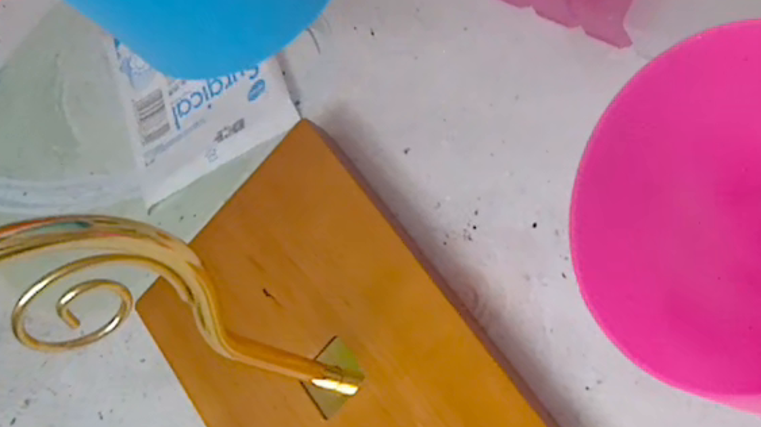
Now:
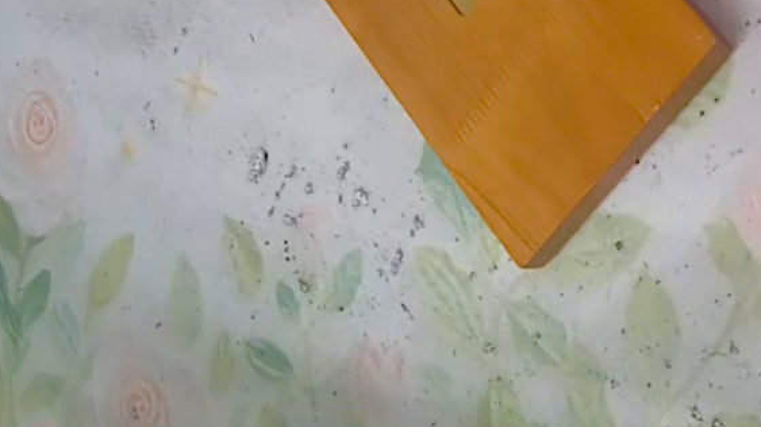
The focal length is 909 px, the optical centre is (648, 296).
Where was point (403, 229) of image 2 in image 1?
out of view
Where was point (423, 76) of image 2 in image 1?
out of view
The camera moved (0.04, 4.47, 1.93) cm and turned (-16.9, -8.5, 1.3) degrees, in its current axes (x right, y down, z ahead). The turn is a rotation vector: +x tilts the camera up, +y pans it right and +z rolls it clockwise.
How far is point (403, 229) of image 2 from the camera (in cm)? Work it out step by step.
In image 1: out of view, so can't triangulate
Depth by eye ≈ 43.5 cm
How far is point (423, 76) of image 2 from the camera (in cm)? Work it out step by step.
In image 1: out of view, so can't triangulate
Depth by eye ≈ 39.9 cm
